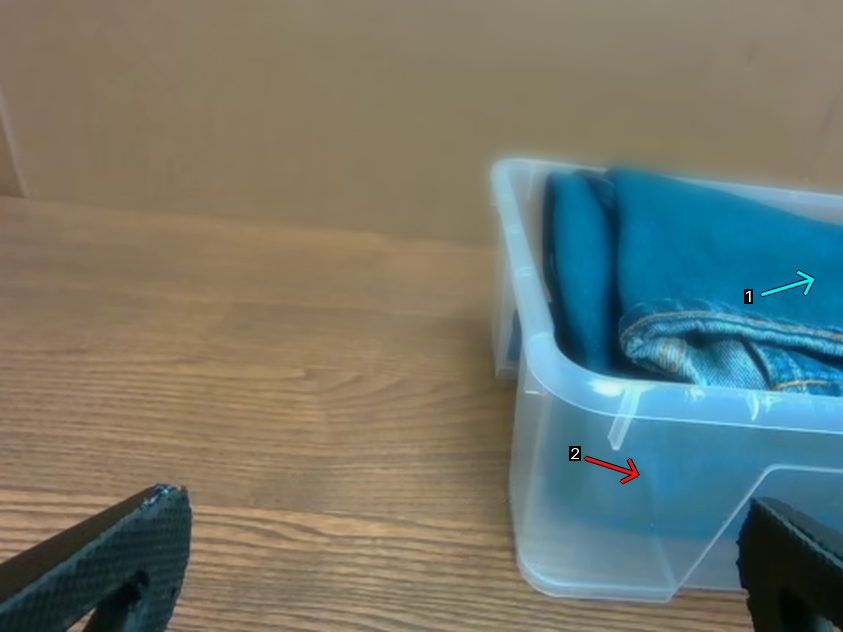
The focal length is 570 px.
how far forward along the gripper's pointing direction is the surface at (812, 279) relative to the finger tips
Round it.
20 cm
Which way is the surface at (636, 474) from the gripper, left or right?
right
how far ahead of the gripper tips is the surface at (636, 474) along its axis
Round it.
9 cm
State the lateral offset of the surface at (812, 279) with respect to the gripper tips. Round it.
18 cm to the right
